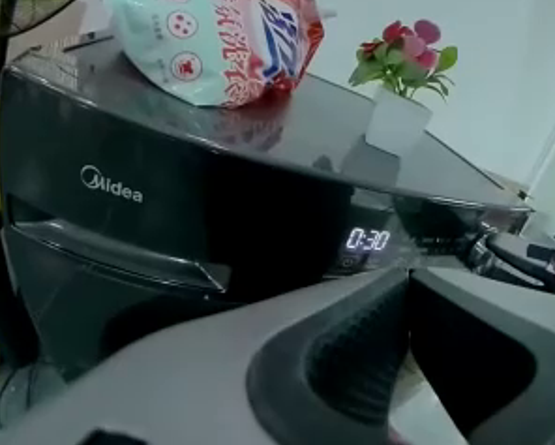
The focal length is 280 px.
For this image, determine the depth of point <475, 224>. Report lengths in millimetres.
About 276 mm from the camera.
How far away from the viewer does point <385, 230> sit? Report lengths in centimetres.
Close to 24.7 cm.
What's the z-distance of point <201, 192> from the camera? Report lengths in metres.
Roughly 0.209 m.
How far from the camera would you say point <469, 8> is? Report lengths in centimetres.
Looks like 70.9 cm.
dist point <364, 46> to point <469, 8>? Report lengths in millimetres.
I get 991 mm.
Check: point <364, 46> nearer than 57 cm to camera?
yep
